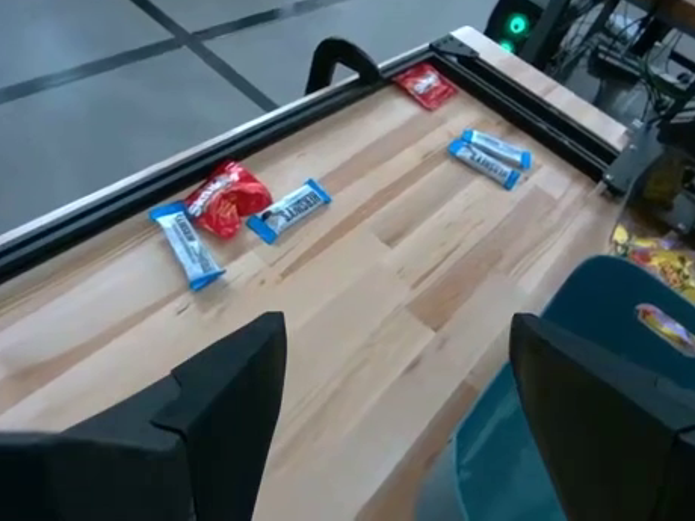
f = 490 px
[INFO] tool tip to the glossy red candy packet at 230,197 along axis: 36.6 centimetres
[INFO] L/R offset to the glossy red candy packet at 230,197: left 13.6 centimetres
